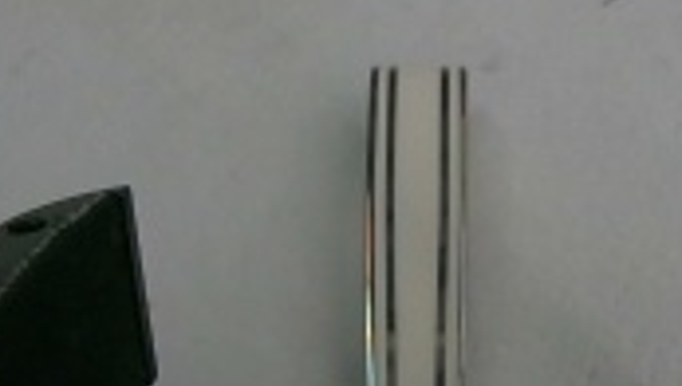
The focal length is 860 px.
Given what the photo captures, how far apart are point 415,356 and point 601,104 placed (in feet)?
0.221

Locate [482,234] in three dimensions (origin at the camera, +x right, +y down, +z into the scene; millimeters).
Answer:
(26, 7, 154)

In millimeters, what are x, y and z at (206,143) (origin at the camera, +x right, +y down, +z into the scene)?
(-25, -9, 168)

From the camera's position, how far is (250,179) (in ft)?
0.534

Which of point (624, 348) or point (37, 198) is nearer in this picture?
point (624, 348)

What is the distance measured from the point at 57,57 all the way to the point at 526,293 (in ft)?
0.343

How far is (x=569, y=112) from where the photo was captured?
16.5cm

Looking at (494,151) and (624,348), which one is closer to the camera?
(624,348)

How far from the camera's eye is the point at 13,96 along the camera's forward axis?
0.578ft

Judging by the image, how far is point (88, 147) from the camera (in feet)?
0.555

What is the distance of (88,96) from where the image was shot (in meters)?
0.175

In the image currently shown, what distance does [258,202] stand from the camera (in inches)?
6.31

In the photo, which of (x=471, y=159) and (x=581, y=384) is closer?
(x=581, y=384)

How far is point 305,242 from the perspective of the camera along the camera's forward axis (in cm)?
15.5

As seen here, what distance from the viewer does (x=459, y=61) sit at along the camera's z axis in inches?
6.81

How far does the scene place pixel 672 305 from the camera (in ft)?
0.471

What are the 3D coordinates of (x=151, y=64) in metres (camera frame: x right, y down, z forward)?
(-0.037, -0.026, 0.178)

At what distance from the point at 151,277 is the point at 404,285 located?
46 millimetres

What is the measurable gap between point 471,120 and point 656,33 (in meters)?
0.046

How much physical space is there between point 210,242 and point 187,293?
10 millimetres

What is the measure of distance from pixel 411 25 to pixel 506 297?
0.208ft
